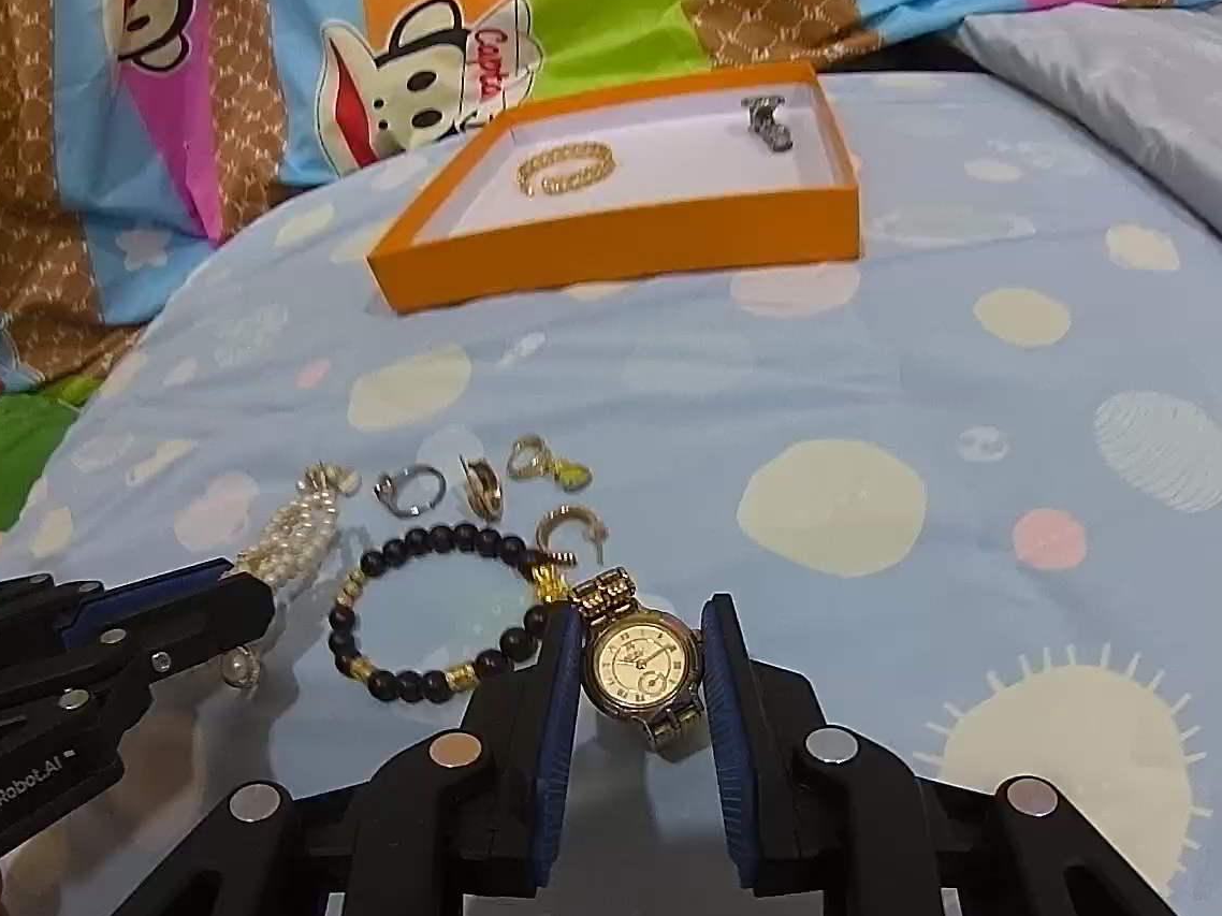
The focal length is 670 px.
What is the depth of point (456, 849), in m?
0.064
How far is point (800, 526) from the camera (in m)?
0.164
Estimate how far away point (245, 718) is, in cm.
15.9
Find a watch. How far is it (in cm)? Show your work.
Pixel: (640, 665)
Endpoints: (593, 703), (671, 615)
Size in pixels = √((671 - 593)² + (703 - 615)²) = 118 px
Actual size ≈ 2.1 cm
Distance from the camera = focal length · actual size / size in pixels = 670 · 2.1 / 118 = 11.9 cm
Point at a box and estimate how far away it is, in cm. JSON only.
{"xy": [688, 160], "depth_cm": 34.0}
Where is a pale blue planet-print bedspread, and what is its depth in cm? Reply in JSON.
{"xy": [1058, 505], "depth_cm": 14.8}
